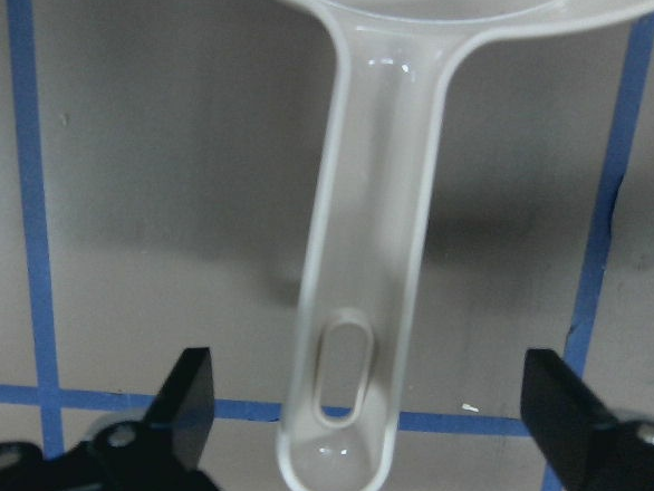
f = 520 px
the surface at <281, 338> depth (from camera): 233 millimetres
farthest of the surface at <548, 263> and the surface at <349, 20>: the surface at <548, 263>
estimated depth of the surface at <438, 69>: 190 millimetres
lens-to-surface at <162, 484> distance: 90 millimetres
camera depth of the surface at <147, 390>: 240 millimetres
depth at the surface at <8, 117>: 213 millimetres
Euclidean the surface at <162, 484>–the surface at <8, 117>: 185 millimetres
